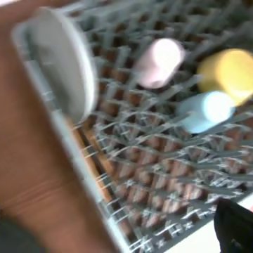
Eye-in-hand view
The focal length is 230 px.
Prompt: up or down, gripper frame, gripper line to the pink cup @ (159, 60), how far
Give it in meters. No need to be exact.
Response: Up 0.01 meters

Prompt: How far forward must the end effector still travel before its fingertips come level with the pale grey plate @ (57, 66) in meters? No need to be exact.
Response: About 0.33 meters

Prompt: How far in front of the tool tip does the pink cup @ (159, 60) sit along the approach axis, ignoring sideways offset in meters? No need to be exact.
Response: About 0.34 meters

